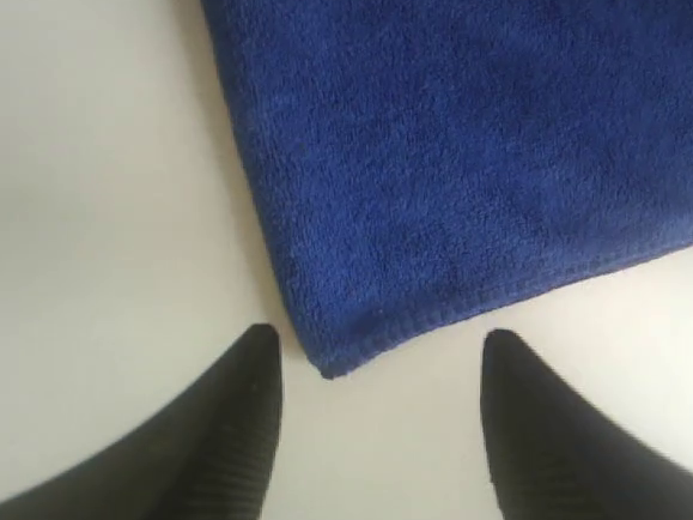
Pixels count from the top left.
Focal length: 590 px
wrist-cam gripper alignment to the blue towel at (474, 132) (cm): right: 3; up: 3
